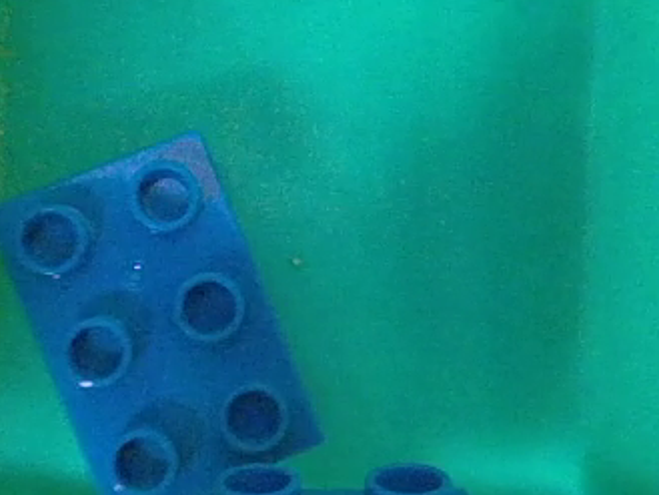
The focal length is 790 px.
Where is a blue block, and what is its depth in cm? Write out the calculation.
Pixel: (127, 255)
Edge pixels: (51, 369), (258, 284)
Size in pixels = sqrt((258 - 51)**2 + (369 - 284)**2) = 224 px
True size ~ 3.1 cm
Distance = focal length * true size / size in pixels = 790 * 3.1 / 224 = 10.9 cm
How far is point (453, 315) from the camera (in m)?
0.132
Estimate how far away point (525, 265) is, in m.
0.132
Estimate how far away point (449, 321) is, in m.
0.132
